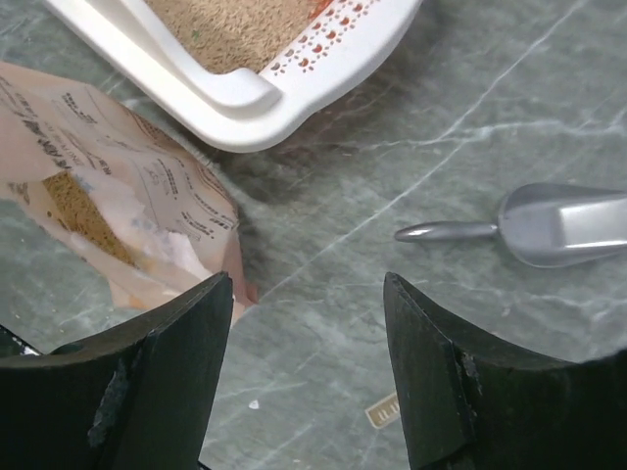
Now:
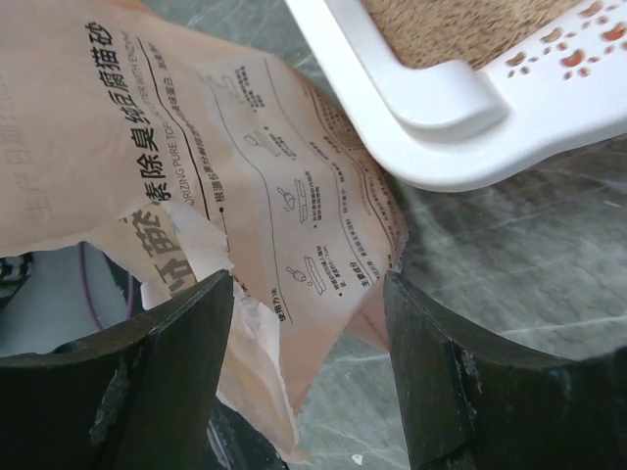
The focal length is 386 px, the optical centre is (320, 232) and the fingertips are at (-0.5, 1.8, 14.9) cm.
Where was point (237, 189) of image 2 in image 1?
[117, 166]
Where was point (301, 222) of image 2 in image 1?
[166, 194]
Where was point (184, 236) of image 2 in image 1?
[98, 192]
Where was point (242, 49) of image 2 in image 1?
[61, 80]
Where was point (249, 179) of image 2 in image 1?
[122, 160]
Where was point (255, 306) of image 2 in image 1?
[166, 235]
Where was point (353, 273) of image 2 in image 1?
[215, 224]
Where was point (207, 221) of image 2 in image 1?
[115, 180]
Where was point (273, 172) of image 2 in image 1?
[135, 158]
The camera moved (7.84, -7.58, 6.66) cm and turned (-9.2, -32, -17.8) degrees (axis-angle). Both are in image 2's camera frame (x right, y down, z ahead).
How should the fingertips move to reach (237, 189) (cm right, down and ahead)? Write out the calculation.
Match in image 1: (117, 166)
Lens distortion: small
With the camera's turn undone = (117, 166) rotated by (9.2, 32, 17.8) degrees = (379, 86)
Disparity in x = 379 − 237 = 142 px
Pixels from centre = 379 − 320 = 59 px
Depth = (focal length × move right − pixels from centre × move ahead) ÷ disparity = (386 × 7.84 − 59 × 6.66) ÷ 142 = (3026.24 − 392.94) ÷ 142 = 2633.3 ÷ 142 = 18.5 cm
Right of the camera = (x − centre x) × depth ÷ focal length = (237 − 320) × 18.5 ÷ 386 = -4.0 cm
Down from the camera = (y − centre y) × depth ÷ focal length = (189 − 232) × 18.5 ÷ 386 = -2.1 cm
Offset = (right, down, depth) − fingertips = (-4.0, -2.1, 18.5) − (-0.5, 1.8, 14.9) = (-3.5, -3.9, 3.6) cm
Between the fingers? no
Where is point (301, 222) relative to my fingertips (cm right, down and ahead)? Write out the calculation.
Match in image 1: (166, 194)
Lens distortion: small
With the camera's turn undone = (166, 194) rotated by (9.2, 32, 17.8) degrees = (414, 121)
Disparity in x = 414 − 301 = 113 px
Pixels from centre = 414 − 320 = 94 px
Depth = (focal length × move right − pixels from centre × move ahead) ÷ disparity = (386 × 7.84 − 94 × 6.66) ÷ 113 = (3026.24 − 626.04) ÷ 113 = 2400.2 ÷ 113 = 21.2 cm
Right of the camera = (x − centre x) × depth ÷ focal length = (301 − 320) × 21.2 ÷ 386 = -1.0 cm
Down from the camera = (y − centre y) × depth ÷ focal length = (222 − 232) × 21.2 ÷ 386 = -0.5 cm
Offset = (right, down, depth) − fingertips = (-1.0, -0.5, 21.2) − (-0.5, 1.8, 14.9) = (-0.5, -2.3, 6.3) cm
Between the fingers? no
